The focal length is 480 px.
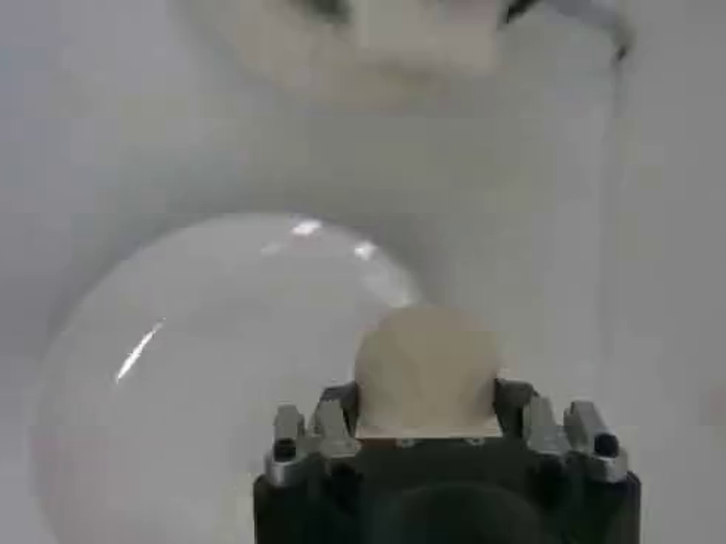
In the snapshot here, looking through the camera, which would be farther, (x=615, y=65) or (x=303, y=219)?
(x=615, y=65)

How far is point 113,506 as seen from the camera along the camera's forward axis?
1.172ft

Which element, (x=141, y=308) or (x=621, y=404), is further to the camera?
(x=621, y=404)

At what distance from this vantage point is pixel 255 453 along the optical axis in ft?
1.28

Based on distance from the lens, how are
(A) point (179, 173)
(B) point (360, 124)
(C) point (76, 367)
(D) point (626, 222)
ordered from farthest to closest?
(D) point (626, 222)
(B) point (360, 124)
(A) point (179, 173)
(C) point (76, 367)

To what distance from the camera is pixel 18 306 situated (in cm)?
35.5

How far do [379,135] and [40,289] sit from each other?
28.7 cm

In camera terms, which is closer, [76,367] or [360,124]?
[76,367]

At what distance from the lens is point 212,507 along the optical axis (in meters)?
0.38

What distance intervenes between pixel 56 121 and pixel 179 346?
18.4cm

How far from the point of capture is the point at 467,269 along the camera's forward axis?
1.481 ft

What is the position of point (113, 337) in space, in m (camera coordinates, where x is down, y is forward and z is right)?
(0.047, 0.358, -0.177)

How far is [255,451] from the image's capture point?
1.277 feet

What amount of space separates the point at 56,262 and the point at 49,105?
0.371ft

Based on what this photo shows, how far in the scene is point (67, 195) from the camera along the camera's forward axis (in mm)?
366

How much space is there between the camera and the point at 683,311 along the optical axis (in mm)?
412

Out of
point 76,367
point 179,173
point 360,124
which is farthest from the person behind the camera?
point 360,124

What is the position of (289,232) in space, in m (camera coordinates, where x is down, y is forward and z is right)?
(-0.031, 0.388, -0.057)

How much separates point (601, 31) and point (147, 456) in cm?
59.7

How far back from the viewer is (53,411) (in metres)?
0.34

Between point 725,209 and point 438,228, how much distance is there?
0.814ft

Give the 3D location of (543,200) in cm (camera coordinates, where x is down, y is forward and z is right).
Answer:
(-7.3, 47.9, 18.5)

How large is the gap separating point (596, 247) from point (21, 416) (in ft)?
1.71
